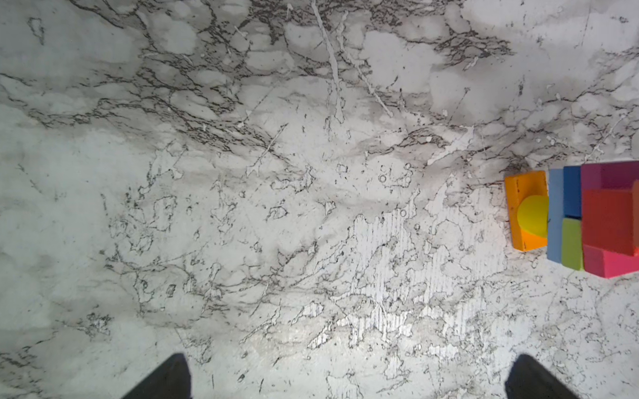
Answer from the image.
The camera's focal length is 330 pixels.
Any idea how far the spot at column 143, row 199 is from the spot at column 545, row 120?
1: 201 millimeters
2: 508 millimeters
3: 319 millimeters
4: 809 millimeters
Answer:
3
Any idea how far the spot at column 418, row 311 is from the spot at column 616, row 281?
1: 301 millimeters
2: 468 millimeters
3: 193 millimeters
Answer:
3
Any idea how far the spot at column 304, row 99 is from the spot at column 410, row 295?
1: 263 millimeters
2: 166 millimeters
Answer:
2
distance from camera to the spot at column 545, row 120?
1: 260 millimeters
2: 467 millimeters
Answer:
1
